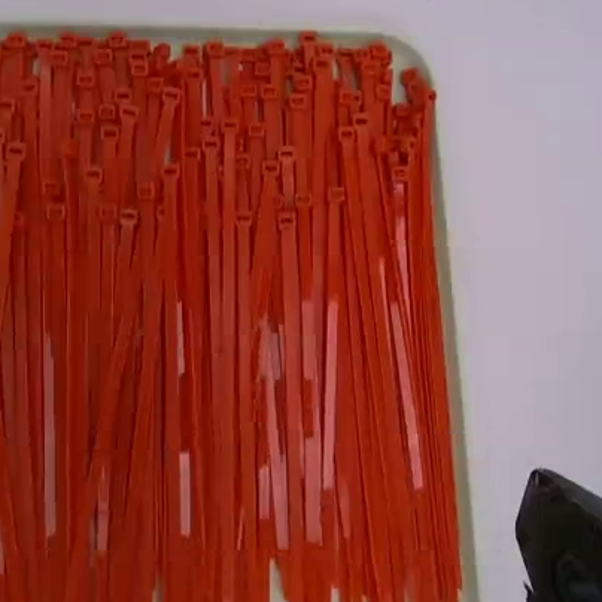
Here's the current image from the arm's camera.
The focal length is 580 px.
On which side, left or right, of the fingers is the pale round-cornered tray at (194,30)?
left
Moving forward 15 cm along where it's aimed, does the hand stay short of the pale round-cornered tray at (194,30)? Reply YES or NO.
YES
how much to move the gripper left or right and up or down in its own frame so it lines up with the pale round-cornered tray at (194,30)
left 2.3 cm, up 6.2 cm
